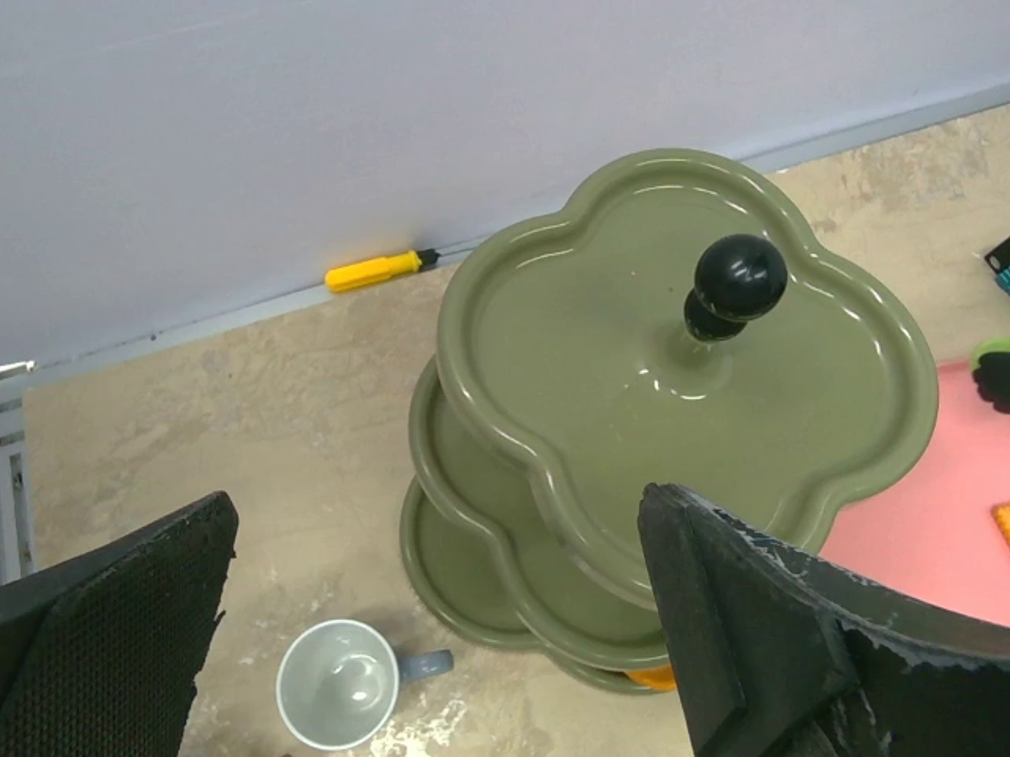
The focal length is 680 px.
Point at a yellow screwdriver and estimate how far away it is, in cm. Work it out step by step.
Pixel: (376, 272)
Endpoints: (325, 284), (439, 254)
Size in pixels = √((439 - 325)² + (284 - 254)²) = 118 px
Actual size ≈ 10.3 cm
Depth = focal length · actual size / size in pixels = 680 · 10.3 / 118 = 59.4 cm
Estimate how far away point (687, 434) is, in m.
0.275
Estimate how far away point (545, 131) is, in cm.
54.1
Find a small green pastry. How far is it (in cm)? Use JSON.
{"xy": [999, 349], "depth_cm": 45.9}
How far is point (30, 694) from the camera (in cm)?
7.7
